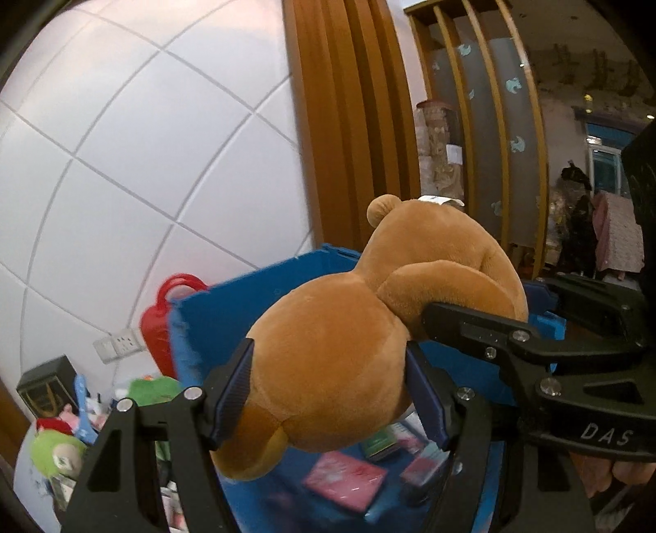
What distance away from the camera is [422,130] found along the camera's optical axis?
95.7 centimetres

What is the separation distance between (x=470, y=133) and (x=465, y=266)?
1378mm

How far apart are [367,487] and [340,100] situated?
97.0 centimetres

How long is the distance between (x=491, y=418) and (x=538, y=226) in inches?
53.22

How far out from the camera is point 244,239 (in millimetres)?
756

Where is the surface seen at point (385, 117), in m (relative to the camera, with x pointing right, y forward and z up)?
(0.210, 0.753, 0.571)

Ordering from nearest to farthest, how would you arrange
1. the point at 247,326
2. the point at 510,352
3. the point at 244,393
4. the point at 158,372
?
the point at 510,352 < the point at 244,393 < the point at 247,326 < the point at 158,372

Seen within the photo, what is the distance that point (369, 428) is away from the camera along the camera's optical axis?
8.8 cm

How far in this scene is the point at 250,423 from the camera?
0.081 metres

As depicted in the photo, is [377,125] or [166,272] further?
[377,125]

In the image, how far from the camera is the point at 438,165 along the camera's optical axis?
1007mm

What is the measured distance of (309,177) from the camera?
2.496ft

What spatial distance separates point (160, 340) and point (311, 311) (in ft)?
1.976

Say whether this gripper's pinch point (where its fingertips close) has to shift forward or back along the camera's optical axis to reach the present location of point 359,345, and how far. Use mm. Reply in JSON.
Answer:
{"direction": "back", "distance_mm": 38}

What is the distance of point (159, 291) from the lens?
1.838 ft

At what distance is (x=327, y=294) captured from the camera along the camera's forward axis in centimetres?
10.9

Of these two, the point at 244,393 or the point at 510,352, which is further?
the point at 244,393

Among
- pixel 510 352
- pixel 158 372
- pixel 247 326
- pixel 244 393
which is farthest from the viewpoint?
pixel 158 372

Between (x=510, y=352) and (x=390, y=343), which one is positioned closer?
(x=510, y=352)

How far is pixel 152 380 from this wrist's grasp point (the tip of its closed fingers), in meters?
0.540

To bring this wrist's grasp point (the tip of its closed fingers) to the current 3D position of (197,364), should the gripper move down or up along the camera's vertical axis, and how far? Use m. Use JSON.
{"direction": "down", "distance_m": 0.071}

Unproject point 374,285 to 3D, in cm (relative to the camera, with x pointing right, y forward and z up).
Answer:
(2.2, 11.5, -0.3)

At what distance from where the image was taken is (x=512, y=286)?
93 mm

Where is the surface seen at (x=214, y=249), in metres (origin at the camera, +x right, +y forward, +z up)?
(-0.338, 0.707, 0.087)

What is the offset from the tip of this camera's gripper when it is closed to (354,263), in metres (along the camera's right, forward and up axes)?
(0.061, 0.408, 0.065)

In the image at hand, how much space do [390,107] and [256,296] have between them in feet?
2.618

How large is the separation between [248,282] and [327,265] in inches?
7.83
